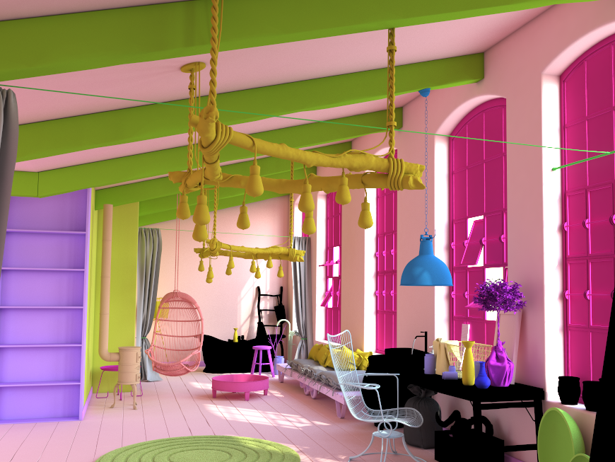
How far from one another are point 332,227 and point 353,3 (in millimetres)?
8105

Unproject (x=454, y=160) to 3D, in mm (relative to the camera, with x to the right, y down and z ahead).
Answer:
(1762, -836, 7480)

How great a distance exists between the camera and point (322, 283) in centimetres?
1213

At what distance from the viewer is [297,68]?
555 cm

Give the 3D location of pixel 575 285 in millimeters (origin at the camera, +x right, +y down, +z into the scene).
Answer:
(2310, 468, 5330)

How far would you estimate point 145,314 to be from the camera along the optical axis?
11480 mm

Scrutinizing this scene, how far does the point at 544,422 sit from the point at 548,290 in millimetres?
1128

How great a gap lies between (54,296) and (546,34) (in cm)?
642

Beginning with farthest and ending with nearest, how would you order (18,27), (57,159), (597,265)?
(57,159)
(597,265)
(18,27)

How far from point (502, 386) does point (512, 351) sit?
1.24 feet

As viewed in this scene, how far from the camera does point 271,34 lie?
12.4 feet

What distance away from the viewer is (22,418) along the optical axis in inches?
307

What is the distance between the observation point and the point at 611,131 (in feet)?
16.5

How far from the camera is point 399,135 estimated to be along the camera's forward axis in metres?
8.54

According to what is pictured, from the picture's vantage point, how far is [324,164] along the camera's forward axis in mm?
3848

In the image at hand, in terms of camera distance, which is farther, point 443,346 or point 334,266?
point 334,266

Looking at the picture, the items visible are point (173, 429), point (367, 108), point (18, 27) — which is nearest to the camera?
point (18, 27)

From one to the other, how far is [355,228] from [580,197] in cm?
501

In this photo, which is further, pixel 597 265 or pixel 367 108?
pixel 367 108

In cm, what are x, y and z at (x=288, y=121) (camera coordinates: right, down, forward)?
(-23, -133, 766)

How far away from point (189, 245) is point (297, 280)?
285 cm

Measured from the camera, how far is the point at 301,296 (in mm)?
12478

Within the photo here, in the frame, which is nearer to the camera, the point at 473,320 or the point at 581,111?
the point at 581,111
